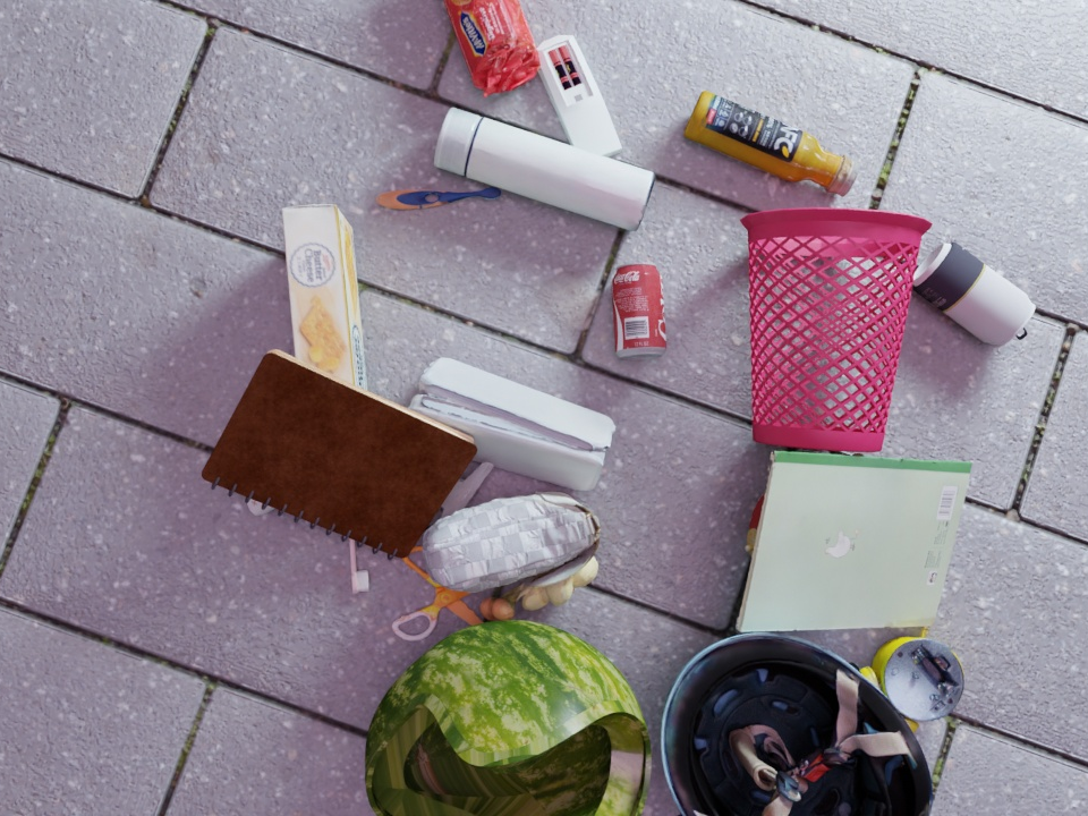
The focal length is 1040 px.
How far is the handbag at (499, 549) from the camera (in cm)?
104.3
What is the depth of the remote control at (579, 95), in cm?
113.1
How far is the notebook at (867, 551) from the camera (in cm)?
103.1
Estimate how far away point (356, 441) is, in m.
1.012
